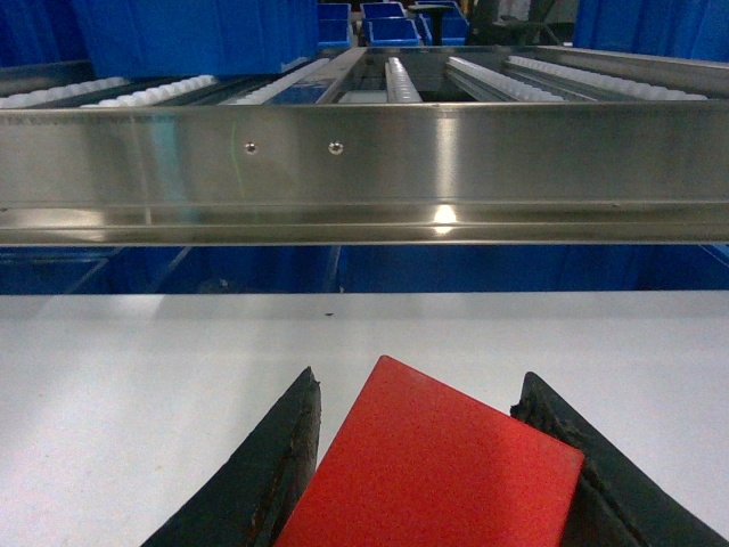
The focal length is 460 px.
> At what distance from the camera does the white shelf board at <138, 365> appear?
0.355 m.
> From the camera, how far is the horizontal steel rail at <365, 165>?
0.309 m.
> Which one is more distant from the lens: point <595, 315> or point <353, 457>?
Point <595, 315>.
> The magnetic block at <439, 467> vs point <149, 64>: is the first one farther from the camera? True or false?
False.
> Range to point <148, 304>?
0.410 m.
> Checking: how far is point <588, 212> from my camera right now?
0.325 m.
> Please tell me the depth of point <115, 24> as seen from the camera.
0.692 m.
